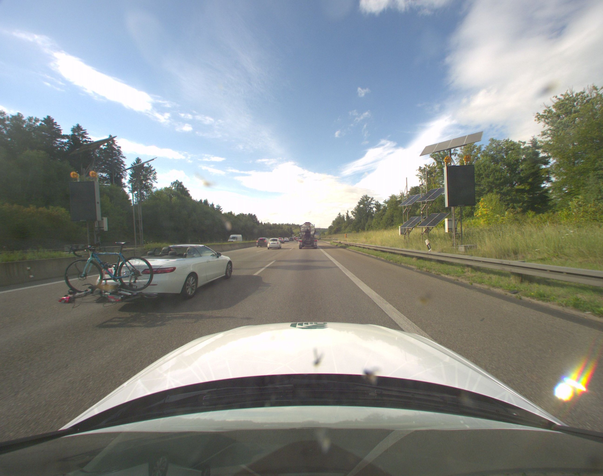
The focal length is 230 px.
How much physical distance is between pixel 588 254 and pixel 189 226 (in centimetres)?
6630

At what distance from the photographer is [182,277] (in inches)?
217

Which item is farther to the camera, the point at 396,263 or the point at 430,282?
the point at 396,263

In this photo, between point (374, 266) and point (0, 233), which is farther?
point (0, 233)

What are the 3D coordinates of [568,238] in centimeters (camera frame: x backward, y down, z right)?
(-879, 9, 1024)

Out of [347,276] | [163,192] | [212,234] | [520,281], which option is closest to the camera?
[520,281]

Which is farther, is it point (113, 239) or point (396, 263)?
point (113, 239)

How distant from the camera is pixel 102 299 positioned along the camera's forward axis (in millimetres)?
3940

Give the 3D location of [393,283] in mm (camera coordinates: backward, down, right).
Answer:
(-7194, 1477, 2788)

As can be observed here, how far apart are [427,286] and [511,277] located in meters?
2.35

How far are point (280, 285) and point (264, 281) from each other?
92 centimetres

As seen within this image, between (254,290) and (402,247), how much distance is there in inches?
432

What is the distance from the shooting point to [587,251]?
7.71 meters

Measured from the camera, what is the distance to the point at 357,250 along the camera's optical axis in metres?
23.6

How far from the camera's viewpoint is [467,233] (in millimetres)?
14162

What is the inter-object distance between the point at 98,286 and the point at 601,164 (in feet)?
160

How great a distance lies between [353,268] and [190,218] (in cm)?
5847

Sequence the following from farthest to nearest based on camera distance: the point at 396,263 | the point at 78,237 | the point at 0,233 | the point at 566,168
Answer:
the point at 566,168
the point at 78,237
the point at 0,233
the point at 396,263

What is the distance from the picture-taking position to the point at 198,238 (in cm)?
6687

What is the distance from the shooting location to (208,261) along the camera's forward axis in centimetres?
702

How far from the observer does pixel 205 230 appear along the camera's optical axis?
67.9 meters

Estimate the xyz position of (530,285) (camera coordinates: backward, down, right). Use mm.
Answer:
(-5835, 1256, 5803)

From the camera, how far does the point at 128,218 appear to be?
147 ft
